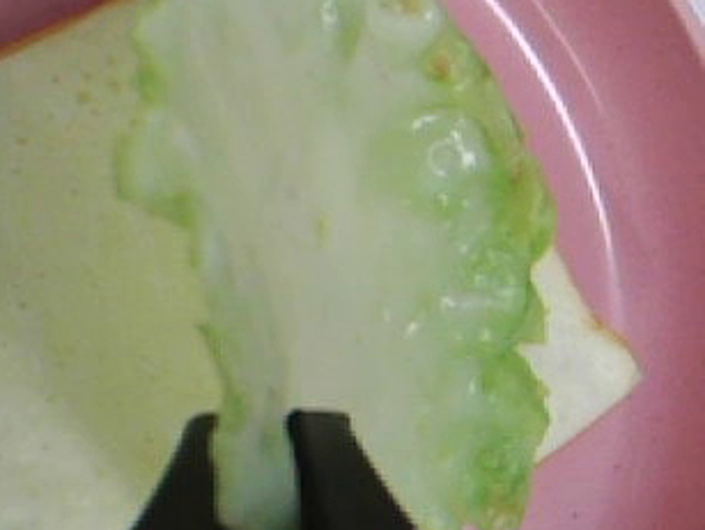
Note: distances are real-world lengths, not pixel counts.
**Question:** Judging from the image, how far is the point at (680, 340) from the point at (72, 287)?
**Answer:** ~4.5 in

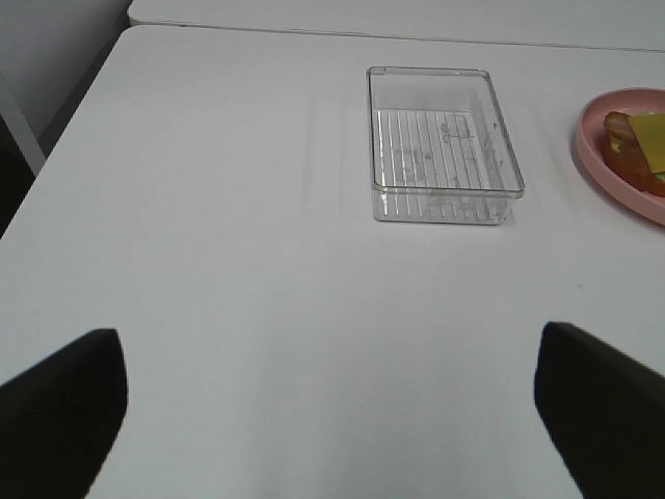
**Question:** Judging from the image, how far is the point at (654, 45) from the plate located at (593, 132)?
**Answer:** ~10.3 in

